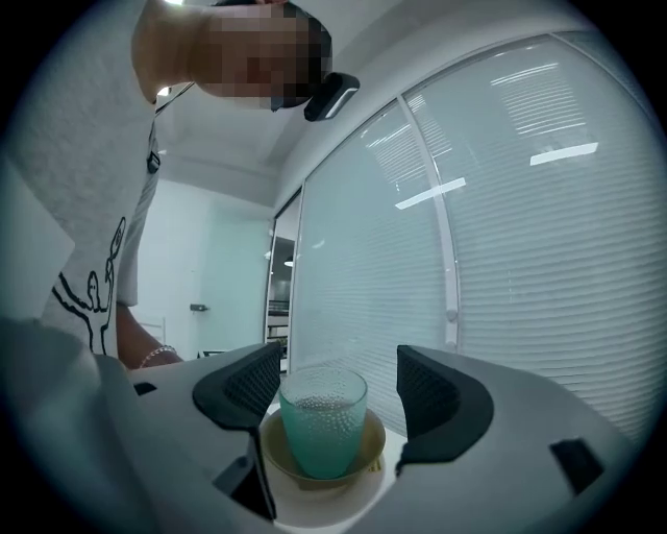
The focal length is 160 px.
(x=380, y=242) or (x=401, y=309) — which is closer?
(x=401, y=309)

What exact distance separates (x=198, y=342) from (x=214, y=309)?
0.443 meters

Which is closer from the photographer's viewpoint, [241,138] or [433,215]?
[433,215]

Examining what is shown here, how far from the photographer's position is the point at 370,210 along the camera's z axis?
29.30 inches

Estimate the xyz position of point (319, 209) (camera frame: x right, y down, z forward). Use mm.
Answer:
(-114, -427, 1152)

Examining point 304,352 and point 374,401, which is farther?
point 304,352

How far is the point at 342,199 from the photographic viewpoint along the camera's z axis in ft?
3.082

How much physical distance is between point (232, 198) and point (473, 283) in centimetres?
254.4

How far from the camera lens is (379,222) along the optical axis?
0.690 meters

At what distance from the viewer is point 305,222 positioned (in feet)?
4.238

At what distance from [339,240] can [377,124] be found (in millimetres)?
783

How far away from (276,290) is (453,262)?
225.5cm

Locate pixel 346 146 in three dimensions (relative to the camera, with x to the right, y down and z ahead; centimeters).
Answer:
(8.9, -88.0, 100.3)

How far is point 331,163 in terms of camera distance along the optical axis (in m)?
1.125

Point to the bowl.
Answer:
(280, 455)

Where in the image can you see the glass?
(322, 421)

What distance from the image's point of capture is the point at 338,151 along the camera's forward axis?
3.534 feet

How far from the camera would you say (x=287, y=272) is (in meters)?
2.423

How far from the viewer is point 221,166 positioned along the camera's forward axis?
178.9 centimetres
